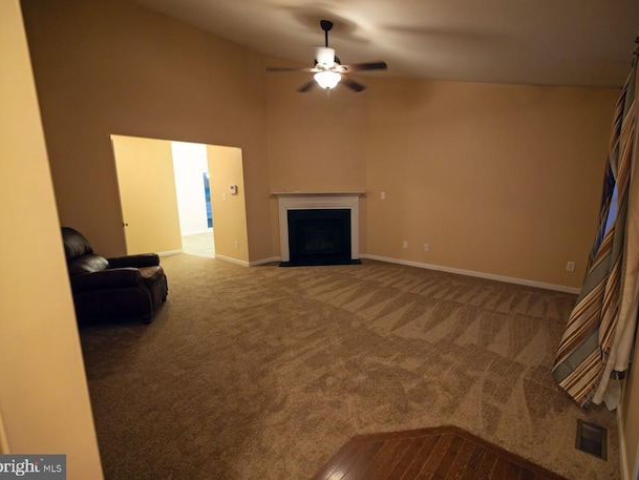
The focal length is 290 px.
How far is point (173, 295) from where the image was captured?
4.03m

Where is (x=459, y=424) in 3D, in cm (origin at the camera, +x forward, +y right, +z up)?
(177, 86, -114)

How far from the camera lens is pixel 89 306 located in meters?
2.99

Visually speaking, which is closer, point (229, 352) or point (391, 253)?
point (229, 352)

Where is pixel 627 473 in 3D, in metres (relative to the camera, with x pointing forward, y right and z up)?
(1.37, 1.49, -1.13)

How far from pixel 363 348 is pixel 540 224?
10.5 feet

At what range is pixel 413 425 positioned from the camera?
1.76 metres

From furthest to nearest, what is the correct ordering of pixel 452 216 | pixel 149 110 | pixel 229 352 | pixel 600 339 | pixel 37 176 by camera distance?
pixel 452 216 → pixel 149 110 → pixel 229 352 → pixel 600 339 → pixel 37 176

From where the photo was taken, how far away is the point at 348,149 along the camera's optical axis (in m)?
5.37

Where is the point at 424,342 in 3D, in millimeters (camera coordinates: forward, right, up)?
(2682, 983, -959)

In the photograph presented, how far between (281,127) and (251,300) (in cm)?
318

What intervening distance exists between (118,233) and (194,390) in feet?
8.54

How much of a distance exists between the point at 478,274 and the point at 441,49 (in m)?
3.21

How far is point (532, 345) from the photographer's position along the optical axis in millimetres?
2622

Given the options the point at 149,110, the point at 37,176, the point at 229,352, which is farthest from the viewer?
the point at 149,110

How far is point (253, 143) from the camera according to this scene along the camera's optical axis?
16.6 ft

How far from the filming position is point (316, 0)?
2.74 meters

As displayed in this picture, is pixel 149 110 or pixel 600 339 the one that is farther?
pixel 149 110

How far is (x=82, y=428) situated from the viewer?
0.81 meters

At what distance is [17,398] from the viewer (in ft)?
2.30

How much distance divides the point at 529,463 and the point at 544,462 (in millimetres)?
85

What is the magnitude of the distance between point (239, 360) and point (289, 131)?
13.3 ft

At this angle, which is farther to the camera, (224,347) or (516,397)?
(224,347)
